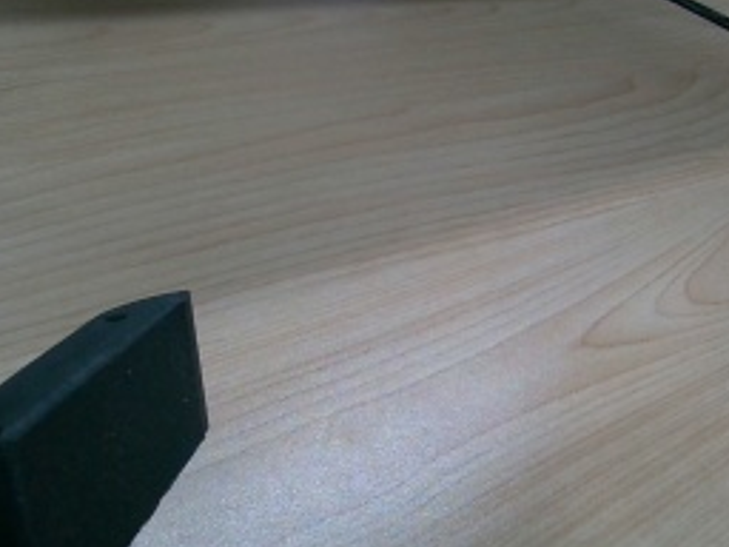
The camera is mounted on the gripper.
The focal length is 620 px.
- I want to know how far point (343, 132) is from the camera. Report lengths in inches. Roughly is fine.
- Around 12 inches.
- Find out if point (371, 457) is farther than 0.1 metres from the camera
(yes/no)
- Yes.
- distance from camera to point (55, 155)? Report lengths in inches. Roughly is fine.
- Around 11 inches.
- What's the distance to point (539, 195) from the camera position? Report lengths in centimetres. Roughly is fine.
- Around 29 centimetres.
